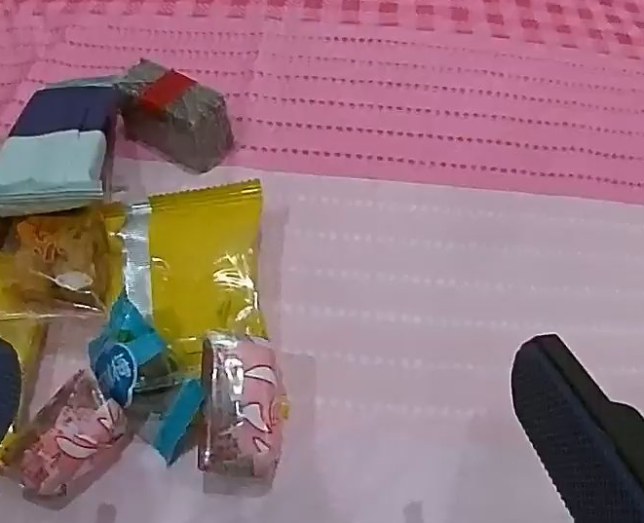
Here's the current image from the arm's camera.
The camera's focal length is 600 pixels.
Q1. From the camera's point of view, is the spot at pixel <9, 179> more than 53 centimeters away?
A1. No

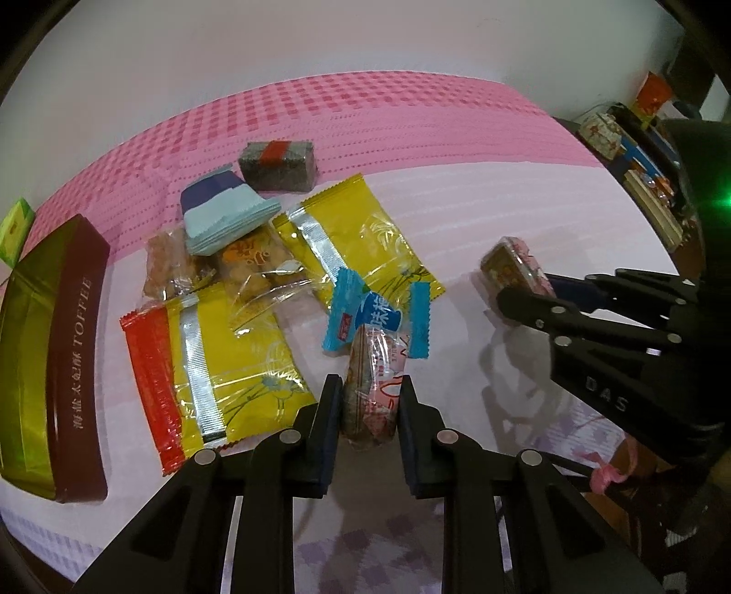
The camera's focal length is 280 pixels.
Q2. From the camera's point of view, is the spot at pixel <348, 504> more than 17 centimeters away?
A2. No

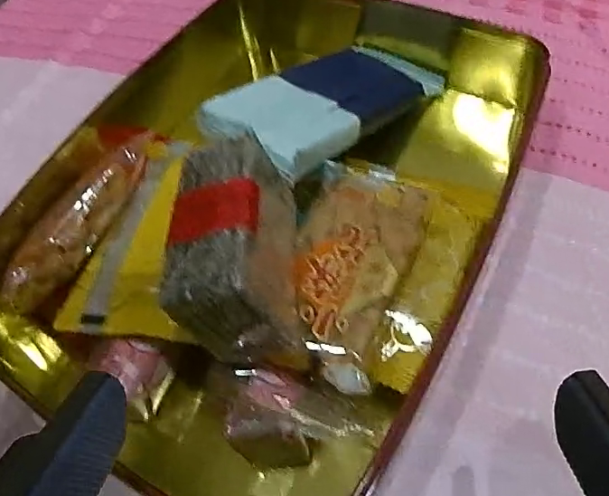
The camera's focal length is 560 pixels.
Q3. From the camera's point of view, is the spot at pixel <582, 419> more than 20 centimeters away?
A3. No

